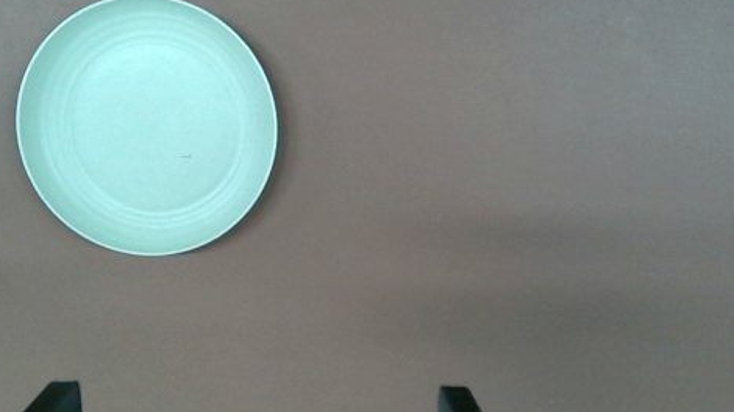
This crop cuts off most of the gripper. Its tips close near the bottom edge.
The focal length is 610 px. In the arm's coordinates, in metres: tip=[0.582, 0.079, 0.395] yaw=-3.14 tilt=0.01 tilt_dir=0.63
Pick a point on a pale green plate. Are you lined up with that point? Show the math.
Pale green plate: pixel (149, 125)
Where the gripper would land: (294, 190)
Error right in the image: about -0.130 m
Error up in the image: about 0.061 m
Image right, in the arm's axes = (cos(yaw), sin(yaw)) = (cos(-3.14), sin(-3.14)) = (-1.000, -0.002)
Image up, in the arm's axes = (-sin(yaw), cos(yaw)) = (0.002, -1.000)
Move = error right * image right + error up * image up = -0.130 * (-1.000, -0.002) + 0.061 * (0.002, -1.000) = (0.130, -0.061) m
New position = tip + move = (0.582, 0.079) + (0.130, -0.061) = (0.712, 0.018) m
Length of the move = sqrt(0.130^2 + (-0.061)^2) = 0.144 m
Lined up (within 0.02 m)? 0.144 >= 0.02, so no
